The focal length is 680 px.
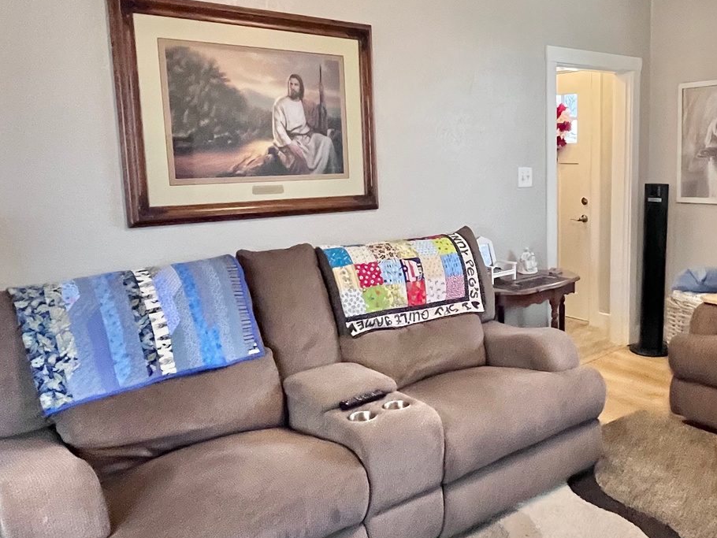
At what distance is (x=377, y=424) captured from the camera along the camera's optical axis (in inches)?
87.4

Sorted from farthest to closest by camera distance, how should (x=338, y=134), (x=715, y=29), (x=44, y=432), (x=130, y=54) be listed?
(x=715, y=29) > (x=338, y=134) > (x=130, y=54) > (x=44, y=432)

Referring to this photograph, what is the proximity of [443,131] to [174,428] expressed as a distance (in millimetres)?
2102

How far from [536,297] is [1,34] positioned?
2.59m

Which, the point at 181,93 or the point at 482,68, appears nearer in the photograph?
the point at 181,93

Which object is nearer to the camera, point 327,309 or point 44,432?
point 44,432

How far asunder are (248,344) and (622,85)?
3.27 meters

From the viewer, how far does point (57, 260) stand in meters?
2.83

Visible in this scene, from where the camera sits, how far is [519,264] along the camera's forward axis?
3928 mm

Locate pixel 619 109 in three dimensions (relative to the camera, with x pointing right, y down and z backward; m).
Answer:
(1.86, -1.14, -4.47)

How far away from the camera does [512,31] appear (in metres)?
3.84

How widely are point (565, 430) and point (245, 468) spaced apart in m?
1.25

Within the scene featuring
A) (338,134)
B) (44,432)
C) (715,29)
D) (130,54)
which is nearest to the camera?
(44,432)

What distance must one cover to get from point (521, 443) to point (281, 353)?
969mm

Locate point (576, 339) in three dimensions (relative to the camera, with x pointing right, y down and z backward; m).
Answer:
(1.61, 0.51, -4.74)

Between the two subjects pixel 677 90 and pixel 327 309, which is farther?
pixel 677 90

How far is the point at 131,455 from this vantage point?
2333 mm

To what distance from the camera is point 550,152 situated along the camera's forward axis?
411cm

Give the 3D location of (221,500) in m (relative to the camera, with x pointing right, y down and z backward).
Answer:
(-0.35, 0.63, -2.00)

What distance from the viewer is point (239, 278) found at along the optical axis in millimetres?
2724

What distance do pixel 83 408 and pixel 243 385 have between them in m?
0.48

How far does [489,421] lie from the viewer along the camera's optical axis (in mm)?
2409

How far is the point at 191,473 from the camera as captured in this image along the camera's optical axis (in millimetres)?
2179
